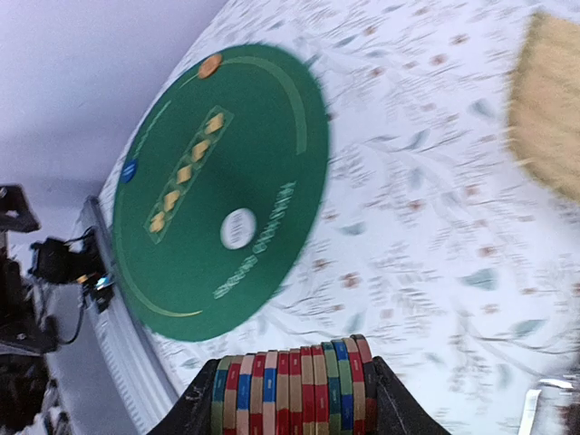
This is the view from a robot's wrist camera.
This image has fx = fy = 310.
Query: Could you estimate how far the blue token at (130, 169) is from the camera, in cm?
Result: The blue token at (130, 169) sits about 55.5 centimeters away.
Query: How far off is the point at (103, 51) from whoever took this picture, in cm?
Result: Around 50.3 centimeters.
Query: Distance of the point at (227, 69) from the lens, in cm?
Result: The camera is 46.5 centimeters from the point at (227, 69).
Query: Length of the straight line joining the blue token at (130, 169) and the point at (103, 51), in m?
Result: About 0.270 meters, straight-line.
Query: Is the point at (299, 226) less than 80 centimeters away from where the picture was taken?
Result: Yes
